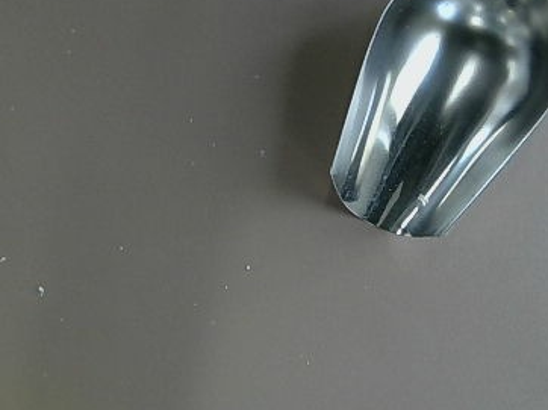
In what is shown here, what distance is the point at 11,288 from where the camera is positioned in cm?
39.5

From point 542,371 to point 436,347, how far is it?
0.195 ft

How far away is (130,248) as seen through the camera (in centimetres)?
39.2

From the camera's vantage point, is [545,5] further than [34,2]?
No

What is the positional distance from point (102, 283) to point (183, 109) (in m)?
0.10

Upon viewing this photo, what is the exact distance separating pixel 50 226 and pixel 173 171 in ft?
0.24

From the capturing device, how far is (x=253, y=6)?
387 millimetres

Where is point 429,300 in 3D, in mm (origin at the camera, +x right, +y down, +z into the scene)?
(85, 52, 383)

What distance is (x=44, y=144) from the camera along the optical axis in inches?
15.52

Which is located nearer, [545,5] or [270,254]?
[545,5]

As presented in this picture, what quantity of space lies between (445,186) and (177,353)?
0.560 feet

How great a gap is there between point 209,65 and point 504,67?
0.524 ft

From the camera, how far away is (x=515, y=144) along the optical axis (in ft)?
1.15

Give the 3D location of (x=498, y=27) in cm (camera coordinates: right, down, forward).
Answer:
(11.6, -9.1, 35.1)

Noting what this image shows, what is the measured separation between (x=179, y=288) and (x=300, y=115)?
0.12 meters

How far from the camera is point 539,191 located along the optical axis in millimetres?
380

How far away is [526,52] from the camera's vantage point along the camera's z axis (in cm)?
34.8

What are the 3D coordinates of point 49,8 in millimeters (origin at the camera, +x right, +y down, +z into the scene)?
(-125, -110, 394)

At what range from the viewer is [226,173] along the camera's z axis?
0.39 m

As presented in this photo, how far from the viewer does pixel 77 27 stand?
393 mm
